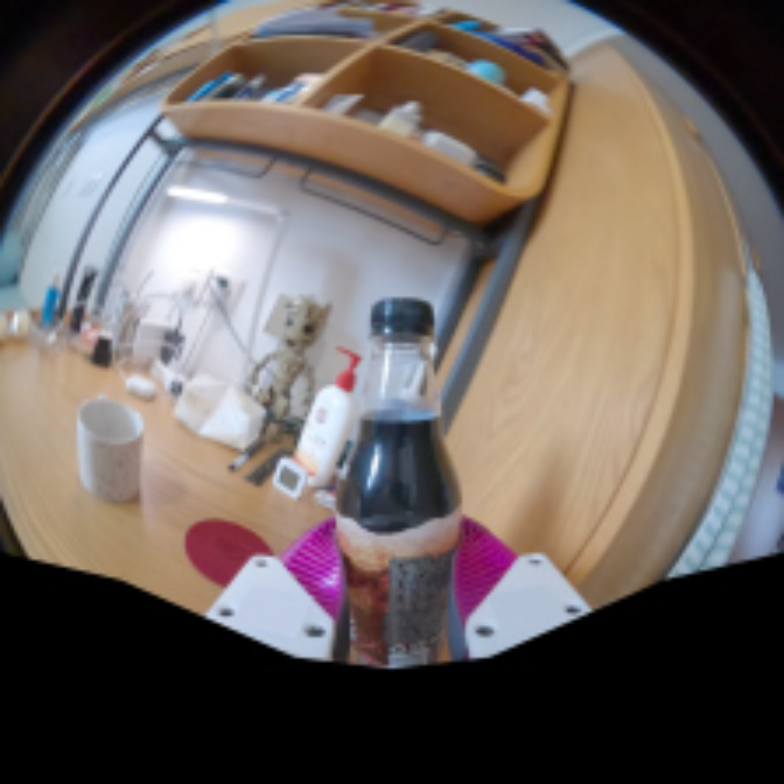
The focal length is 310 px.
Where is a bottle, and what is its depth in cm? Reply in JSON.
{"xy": [397, 516], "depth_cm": 9.6}
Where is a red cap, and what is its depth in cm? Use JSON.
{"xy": [348, 379], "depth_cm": 42.2}
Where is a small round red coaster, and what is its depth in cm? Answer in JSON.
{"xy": [218, 551], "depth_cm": 21.3}
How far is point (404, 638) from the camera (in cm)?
10.1
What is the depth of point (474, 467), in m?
0.38
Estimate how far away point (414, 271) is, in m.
0.64
